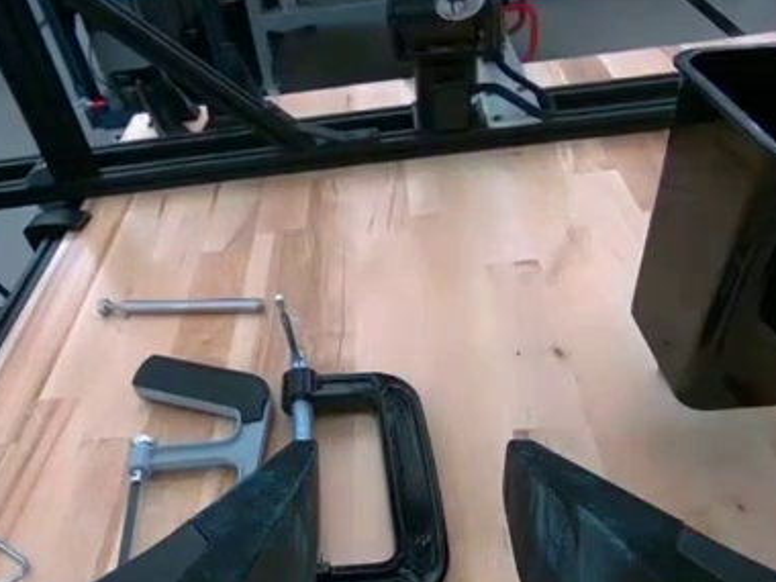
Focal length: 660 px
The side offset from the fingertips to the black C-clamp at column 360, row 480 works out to 0.007 m to the left.
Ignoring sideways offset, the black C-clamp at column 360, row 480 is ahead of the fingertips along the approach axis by 0.221 m.
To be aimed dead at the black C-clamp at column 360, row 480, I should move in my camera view down.
